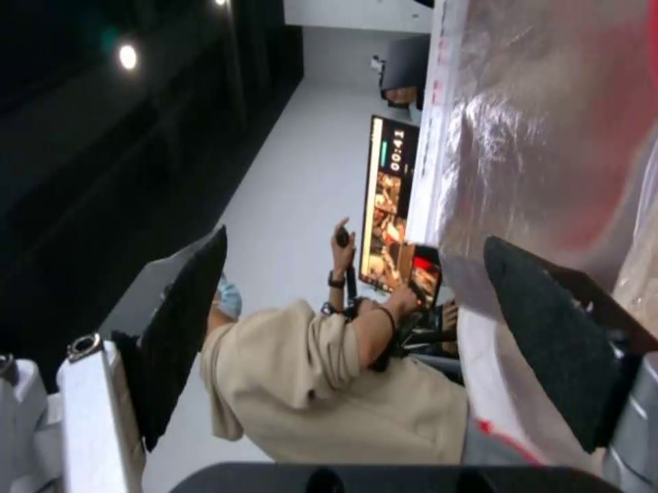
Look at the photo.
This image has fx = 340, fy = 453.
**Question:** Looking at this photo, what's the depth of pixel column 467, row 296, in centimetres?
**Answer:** 31.9 cm

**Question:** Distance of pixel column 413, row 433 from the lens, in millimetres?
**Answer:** 818 mm

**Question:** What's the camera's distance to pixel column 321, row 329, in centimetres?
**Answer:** 88.9 cm

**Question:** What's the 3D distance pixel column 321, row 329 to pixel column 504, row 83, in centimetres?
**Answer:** 63.9 cm

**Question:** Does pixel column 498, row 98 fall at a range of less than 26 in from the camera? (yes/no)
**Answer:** Yes

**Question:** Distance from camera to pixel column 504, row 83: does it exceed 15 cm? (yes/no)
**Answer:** Yes

